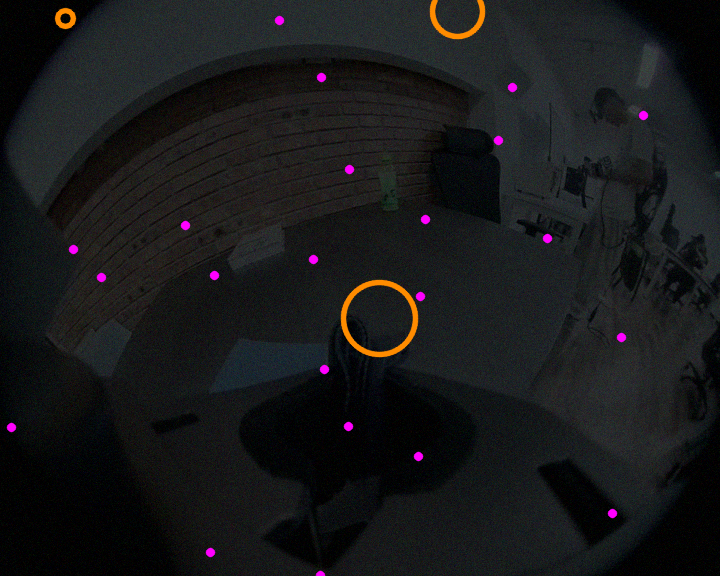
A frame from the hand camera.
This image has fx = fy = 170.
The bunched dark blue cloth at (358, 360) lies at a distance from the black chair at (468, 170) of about 110.2 centimeters.
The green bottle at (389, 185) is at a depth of 57.2 centimeters.
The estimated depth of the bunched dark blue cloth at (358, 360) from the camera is 9.6 centimeters.
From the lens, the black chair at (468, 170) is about 72.1 centimeters away.
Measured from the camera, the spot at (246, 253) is 43.8 centimeters away.
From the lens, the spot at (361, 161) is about 65.5 centimeters away.
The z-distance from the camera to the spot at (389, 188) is 57.9 centimeters.
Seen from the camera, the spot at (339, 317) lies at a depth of 23.7 centimeters.
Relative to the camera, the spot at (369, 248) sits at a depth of 39.8 centimeters.
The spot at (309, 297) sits 28.4 centimeters from the camera.
